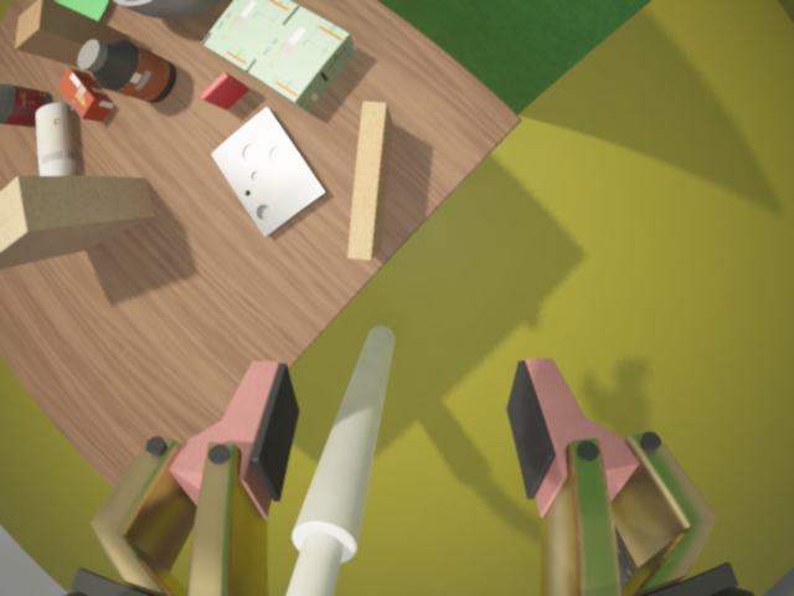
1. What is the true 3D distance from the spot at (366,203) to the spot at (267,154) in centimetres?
13.6 centimetres
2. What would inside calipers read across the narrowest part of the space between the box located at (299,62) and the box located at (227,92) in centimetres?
1.1 centimetres
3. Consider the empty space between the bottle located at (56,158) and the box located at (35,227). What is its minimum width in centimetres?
1.7 centimetres
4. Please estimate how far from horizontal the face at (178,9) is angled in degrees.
81 degrees
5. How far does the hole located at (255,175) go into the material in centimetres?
0.4 centimetres
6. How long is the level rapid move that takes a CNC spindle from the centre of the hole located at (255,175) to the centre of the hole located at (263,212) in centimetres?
3.7 centimetres
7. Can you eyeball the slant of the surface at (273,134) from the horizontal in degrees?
0 degrees
